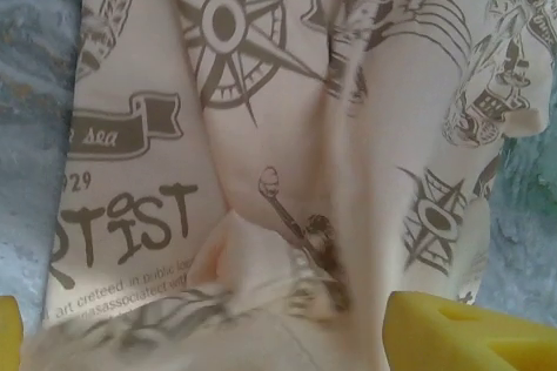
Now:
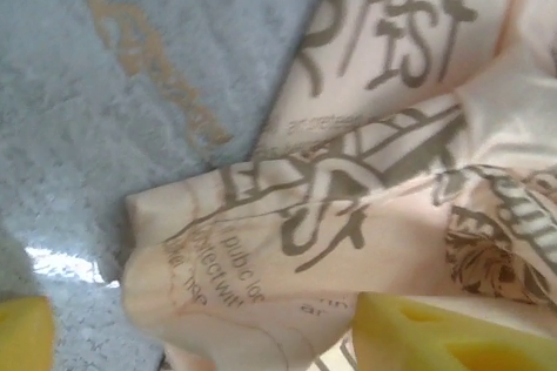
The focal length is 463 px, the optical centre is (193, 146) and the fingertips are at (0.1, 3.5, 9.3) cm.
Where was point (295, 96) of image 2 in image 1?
[53, 293]
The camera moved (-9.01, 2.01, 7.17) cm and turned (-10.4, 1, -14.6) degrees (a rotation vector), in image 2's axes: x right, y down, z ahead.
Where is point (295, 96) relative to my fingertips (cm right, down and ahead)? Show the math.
In image 1: (53, 293)
Lens distortion: small
Corrected for the turn = (53, 293) rotated by (10.4, -1, 14.6) degrees = (28, 167)
Shift in x = 28 - 295 = -267 px
Pixels from centre = 28 - 193 = -165 px
Depth = (focal length · move right - pixels from centre · move ahead) / shift = (463 · (-9.01) - (-165) · 7.17) / (-267) = (-4171.63 - (-1183.05)) / (-267) = -2988.58 / (-267) = 11.2 cm
Right of the camera = (x - centre x) · depth / focal length = (295 - 193) · 11.2 / 463 = 2.5 cm
Down from the camera = (y - centre y) · depth / focal length = (96 - 146) · 11.2 / 463 = -1.2 cm
From the fingertips = (right, down, depth) - fingertips = (2.5, -1.2, 11.2) - (0.1, 3.5, 9.3) = (2.4, -4.7, 1.9) cm
Is that point where the fingertips would close? no
